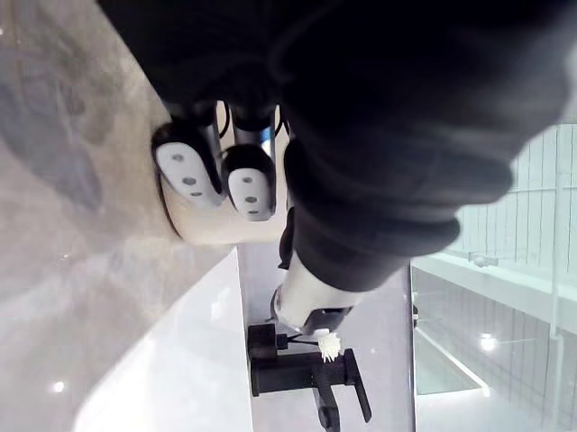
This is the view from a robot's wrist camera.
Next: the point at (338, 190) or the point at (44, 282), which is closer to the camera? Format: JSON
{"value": "point at (338, 190)"}

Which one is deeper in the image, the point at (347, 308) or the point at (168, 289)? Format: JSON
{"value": "point at (168, 289)"}

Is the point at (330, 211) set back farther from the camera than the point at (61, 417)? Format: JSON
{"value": false}

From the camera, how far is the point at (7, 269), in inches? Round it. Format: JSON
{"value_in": 3}

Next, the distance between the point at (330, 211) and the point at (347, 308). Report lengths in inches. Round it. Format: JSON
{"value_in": 2}

